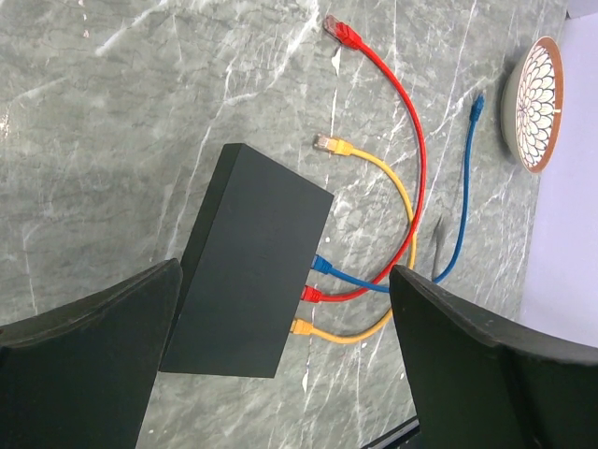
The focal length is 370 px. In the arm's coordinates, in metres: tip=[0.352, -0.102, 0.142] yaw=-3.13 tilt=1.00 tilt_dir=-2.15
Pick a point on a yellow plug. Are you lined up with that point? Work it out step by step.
Yellow plug: at (334, 145)
Going straight down, the gripper lands at: (163, 236)
Error right in the image ≈ 0.149 m
Error up in the image ≈ 0.070 m
Image right, in the arm's axes = (cos(yaw), sin(yaw)) = (cos(-3.13), sin(-3.13)) = (-1.000, -0.012)
Image up, in the arm's axes = (-sin(yaw), cos(yaw)) = (0.012, -1.000)
Move = error right * image right + error up * image up = 0.149 * (-1.000, -0.012) + 0.070 * (0.012, -1.000) = (-0.148, -0.072) m
Goal = tip + move = (0.352, -0.102) + (-0.148, -0.072) = (0.204, -0.174) m
Length of the move = sqrt((-0.148)^2 + (-0.072)^2) = 0.165 m
Lined up (within 0.02 m)? 0.165 >= 0.02, so no
